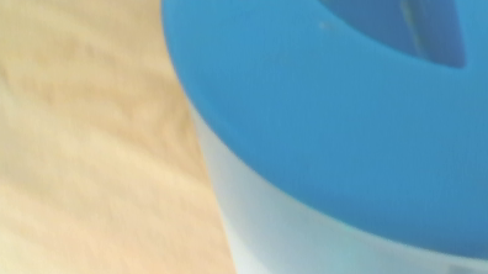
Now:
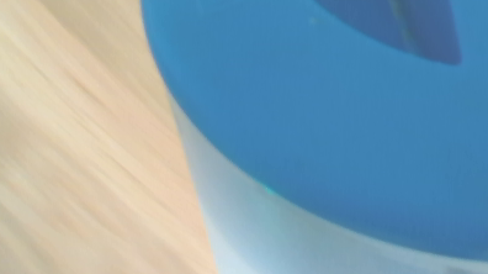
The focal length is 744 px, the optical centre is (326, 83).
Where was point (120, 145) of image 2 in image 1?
[46, 259]
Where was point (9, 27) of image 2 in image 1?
out of view
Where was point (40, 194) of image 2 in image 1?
out of view
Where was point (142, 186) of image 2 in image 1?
out of view
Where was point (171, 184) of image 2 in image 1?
out of view
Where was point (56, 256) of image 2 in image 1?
out of view
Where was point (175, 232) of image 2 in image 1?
out of view
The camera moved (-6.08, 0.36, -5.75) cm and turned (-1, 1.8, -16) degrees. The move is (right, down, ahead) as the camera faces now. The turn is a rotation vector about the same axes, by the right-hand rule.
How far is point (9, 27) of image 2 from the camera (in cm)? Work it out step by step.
Same point in image 1: out of view, so can't triangulate
Estimated depth ≈ 50.6 cm
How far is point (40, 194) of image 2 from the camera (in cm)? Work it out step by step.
Same point in image 1: out of view, so can't triangulate
Estimated depth ≈ 47.4 cm
